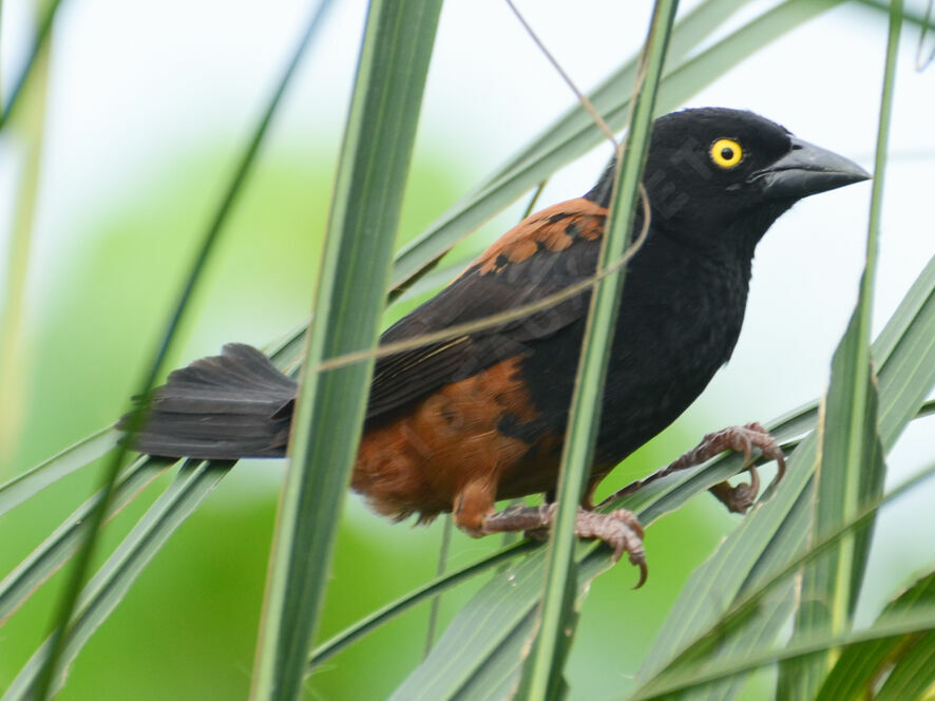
> Is it the spot at (335, 473) or the bird at pixel (529, 361) that's farther from the camera? Return JSON.
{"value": "bird at pixel (529, 361)"}
> Which is nearest the camera out of the spot at (666, 347) and the spot at (324, 498)? Return JSON.
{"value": "spot at (324, 498)"}
> Tell me if the spot at (567, 330) is nearer to the camera than 130 mm. Return JSON.
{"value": false}
> What is the Euclidean distance between the bird at pixel (529, 361) and the spot at (666, 347) in mm? Return JSON.
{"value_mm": 25}
> need distance the spot at (335, 473) to the spot at (567, 330)
I need it in mm. Return JSON.
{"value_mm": 125}
